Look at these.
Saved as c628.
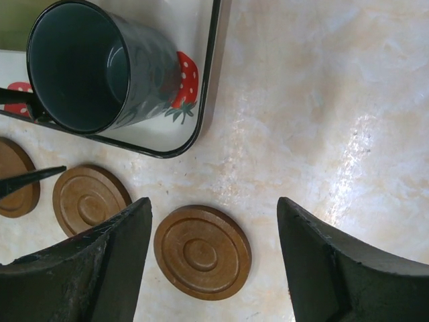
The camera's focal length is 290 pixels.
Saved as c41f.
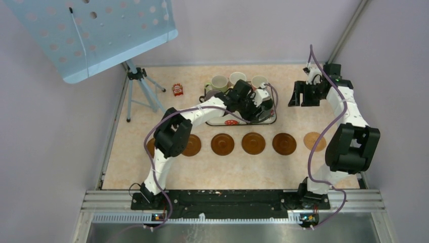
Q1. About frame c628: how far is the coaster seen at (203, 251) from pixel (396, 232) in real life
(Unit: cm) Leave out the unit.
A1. 18.6

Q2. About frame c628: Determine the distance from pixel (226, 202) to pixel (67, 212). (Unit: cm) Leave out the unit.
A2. 20.4

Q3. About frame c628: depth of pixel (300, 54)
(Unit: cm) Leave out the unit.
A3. 23.7

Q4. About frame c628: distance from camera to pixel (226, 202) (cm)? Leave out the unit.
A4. 29.4

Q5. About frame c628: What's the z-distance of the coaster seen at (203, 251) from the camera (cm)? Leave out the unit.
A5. 31.1

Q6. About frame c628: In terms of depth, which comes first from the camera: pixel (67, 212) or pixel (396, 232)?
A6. pixel (396, 232)

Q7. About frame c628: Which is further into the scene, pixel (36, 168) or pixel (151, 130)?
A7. pixel (36, 168)

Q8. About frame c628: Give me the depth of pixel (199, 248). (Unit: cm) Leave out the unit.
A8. 31.2

